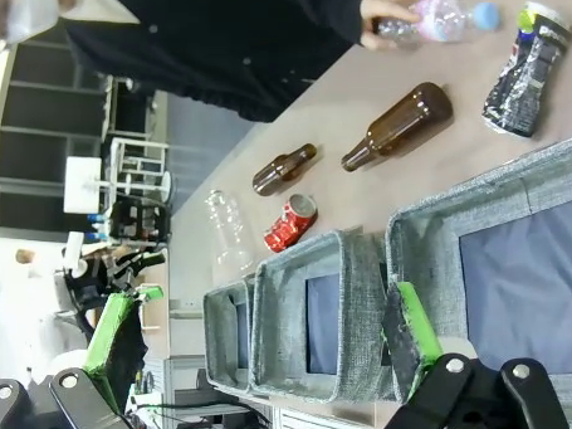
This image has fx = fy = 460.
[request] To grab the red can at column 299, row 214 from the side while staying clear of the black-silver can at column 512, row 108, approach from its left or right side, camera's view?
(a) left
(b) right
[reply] (a)
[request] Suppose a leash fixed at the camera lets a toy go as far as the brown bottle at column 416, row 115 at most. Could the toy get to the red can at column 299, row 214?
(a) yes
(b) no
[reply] (b)
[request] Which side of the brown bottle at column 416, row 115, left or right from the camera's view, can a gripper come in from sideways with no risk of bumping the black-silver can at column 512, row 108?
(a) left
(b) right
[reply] (a)
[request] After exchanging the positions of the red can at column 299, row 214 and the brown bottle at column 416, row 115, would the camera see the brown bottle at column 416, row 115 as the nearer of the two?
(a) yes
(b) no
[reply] (b)
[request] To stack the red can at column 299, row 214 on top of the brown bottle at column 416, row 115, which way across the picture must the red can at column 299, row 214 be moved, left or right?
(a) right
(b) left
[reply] (a)
